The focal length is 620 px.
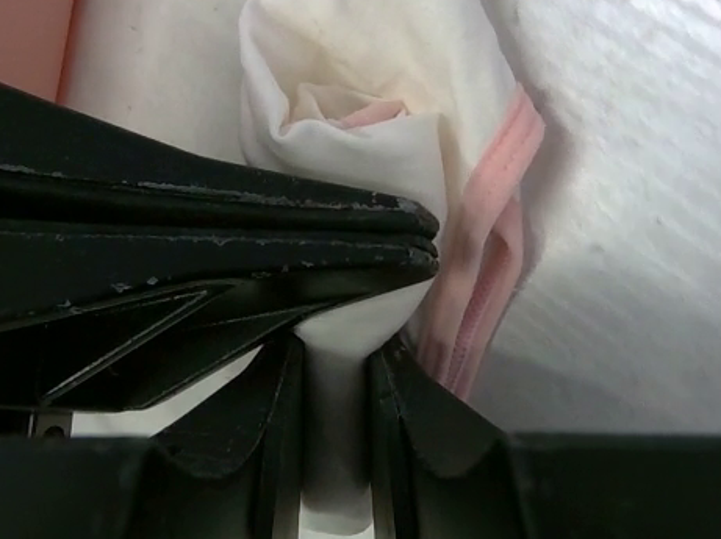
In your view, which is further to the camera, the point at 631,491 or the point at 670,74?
the point at 670,74

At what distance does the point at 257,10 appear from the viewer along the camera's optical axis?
131 millimetres

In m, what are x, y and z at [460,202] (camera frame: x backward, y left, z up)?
(-0.114, -0.018, 0.012)

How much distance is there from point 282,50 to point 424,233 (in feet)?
0.173

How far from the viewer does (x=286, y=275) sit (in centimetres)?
9.8

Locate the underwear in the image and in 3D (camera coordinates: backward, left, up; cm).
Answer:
(377, 64), at (-12.3, -0.3, 4.2)

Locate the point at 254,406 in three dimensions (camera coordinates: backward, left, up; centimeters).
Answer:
(-9.1, 1.6, -2.0)

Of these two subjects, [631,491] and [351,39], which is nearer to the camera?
[631,491]

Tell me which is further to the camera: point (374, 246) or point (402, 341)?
point (402, 341)

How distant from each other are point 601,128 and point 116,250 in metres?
0.083

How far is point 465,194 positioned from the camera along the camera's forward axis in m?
0.113

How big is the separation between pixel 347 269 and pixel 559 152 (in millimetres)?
46

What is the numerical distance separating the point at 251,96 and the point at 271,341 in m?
0.050

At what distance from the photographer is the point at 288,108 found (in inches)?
4.74

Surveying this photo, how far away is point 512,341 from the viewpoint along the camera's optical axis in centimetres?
12.9

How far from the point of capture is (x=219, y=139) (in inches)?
6.95

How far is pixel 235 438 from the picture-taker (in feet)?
0.256

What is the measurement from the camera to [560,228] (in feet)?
0.384
